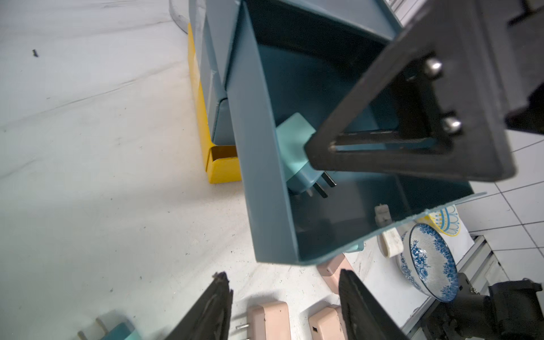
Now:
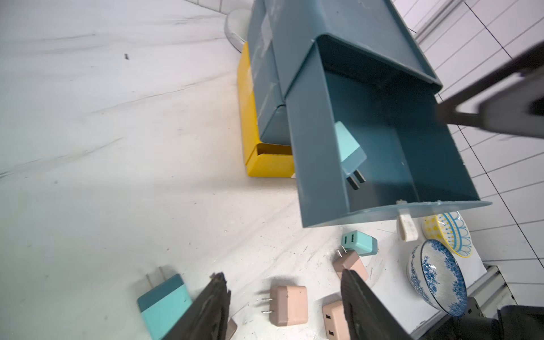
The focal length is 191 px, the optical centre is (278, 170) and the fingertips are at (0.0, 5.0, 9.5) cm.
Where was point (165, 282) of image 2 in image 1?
[107, 336]
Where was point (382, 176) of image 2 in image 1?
[360, 172]
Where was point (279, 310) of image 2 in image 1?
[256, 338]
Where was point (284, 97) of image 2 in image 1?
[225, 89]
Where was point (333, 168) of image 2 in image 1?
[277, 190]
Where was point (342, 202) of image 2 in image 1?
[288, 241]
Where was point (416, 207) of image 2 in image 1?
[400, 225]
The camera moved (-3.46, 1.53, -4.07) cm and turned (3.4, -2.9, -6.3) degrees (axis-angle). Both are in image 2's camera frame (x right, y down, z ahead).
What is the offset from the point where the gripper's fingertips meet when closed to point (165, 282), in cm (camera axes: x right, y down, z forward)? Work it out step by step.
In image 1: (107, 336)
Lens distortion: small
Without the rotation = (107, 336) rotated by (-3.4, 2.9, 6.3) degrees = (98, 329)
Parallax in x = 98 - 165 = -67 px
Pixels from centre = 98 - 278 = -180 px
Depth = (focal length * move right - pixels from centre * move ahead) / parallax = (191 * (-3.46) - (-180) * (-4.07)) / (-67) = (-660.86 - 732.6) / (-67) = -1393.46 / (-67) = 20.8 cm
Right of the camera: about -12.4 cm
Down from the camera: about 11.6 cm
From the fingertips = (right, down, depth) - fingertips = (-12.4, 11.6, 20.8) - (0.0, 5.0, 9.5) = (-12.4, 6.6, 11.3) cm
Between the fingers? no
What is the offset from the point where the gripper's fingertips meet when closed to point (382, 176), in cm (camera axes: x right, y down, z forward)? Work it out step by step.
In image 1: (360, 172)
Lens distortion: small
Without the rotation = (360, 172) rotated by (-3.4, 2.9, 6.3) degrees = (371, 193)
Parallax in y = 193 - 176 = 17 px
Pixels from centre = 193 - 170 = 23 px
Depth = (focal length * move down - pixels from centre * move ahead) / parallax = (191 * 1.53 - 23 * (-4.07)) / 17 = (292.23 - (-93.61)) / 17 = 385.84 / 17 = 22.7 cm
Right of the camera = (x - centre x) * depth / focal length = (382 - 278) * 22.7 / 191 = 12.4 cm
Down from the camera = (y - centre y) * depth / focal length = (176 - 170) * 22.7 / 191 = 0.7 cm
From the fingertips = (right, down, depth) - fingertips = (12.4, 0.7, 22.7) - (0.0, 5.0, 9.5) = (12.4, -4.3, 13.2) cm
Between the fingers? no
